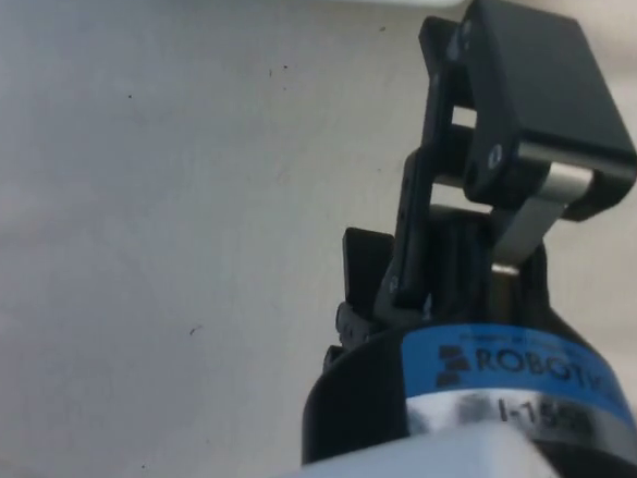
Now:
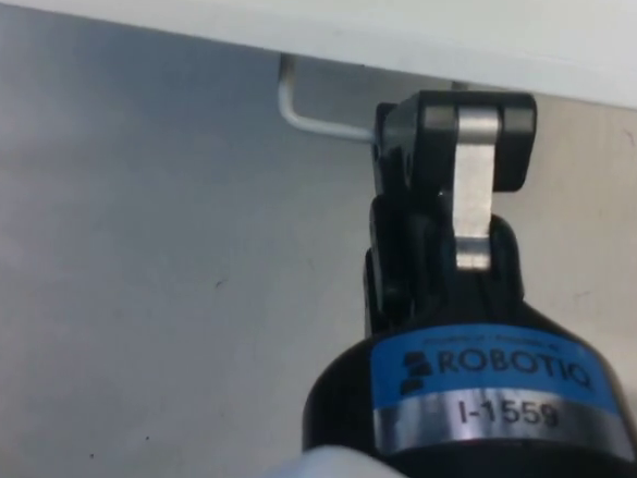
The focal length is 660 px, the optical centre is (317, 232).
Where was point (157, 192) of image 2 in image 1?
[124, 257]
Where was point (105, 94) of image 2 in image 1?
[62, 173]
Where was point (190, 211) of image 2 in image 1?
[157, 271]
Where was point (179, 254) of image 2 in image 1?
[152, 309]
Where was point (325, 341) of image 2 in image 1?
[294, 370]
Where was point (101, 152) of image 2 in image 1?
[66, 226]
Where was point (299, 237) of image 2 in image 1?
[263, 285]
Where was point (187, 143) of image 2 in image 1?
[148, 211]
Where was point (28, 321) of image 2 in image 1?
[18, 379]
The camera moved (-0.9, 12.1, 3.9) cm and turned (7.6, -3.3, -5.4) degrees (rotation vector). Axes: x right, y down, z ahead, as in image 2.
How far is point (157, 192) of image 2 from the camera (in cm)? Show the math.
Same point in image 1: (124, 257)
Lens distortion: small
Without the rotation = (124, 257) rotated by (-7.6, 3.3, 5.4) degrees = (157, 328)
Shift in y = 328 - 192 = 136 px
Pixels from centre = 328 - 232 = 96 px
Depth = (focal length × move down - pixels from centre × move ahead) / shift = (660 × 12.1 - 96 × 3.9) / 136 = (7986 - 374.4) / 136 = 7611.6 / 136 = 56.0 cm
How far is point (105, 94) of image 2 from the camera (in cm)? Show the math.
Same point in image 1: (62, 173)
Lens distortion: small
Without the rotation = (62, 173) rotated by (-7.6, 3.3, 5.4) degrees = (108, 240)
Shift in y = 240 - 94 = 146 px
Pixels from centre = 240 - 232 = 8 px
Depth = (focal length × move down - pixels from centre × move ahead) / shift = (660 × 12.1 - 8 × 3.9) / 146 = (7986 - 31.2) / 146 = 7954.8 / 146 = 54.5 cm
